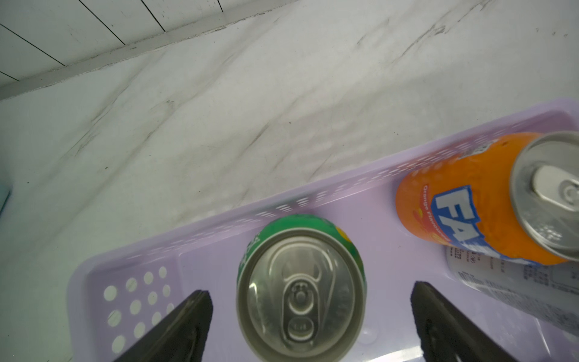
> What's the 3D distance point column 443, row 124 to point column 285, row 173 in centimetres? Reply in plain English.
roughly 16.4 cm
> Identify the one closer to the camera: point column 526, row 261 or point column 230, row 161. Reply in plain English.
Point column 526, row 261 is nearer the lens.
> Is point column 155, row 336 more in the foreground than point column 467, row 181? (yes/no)
Yes.
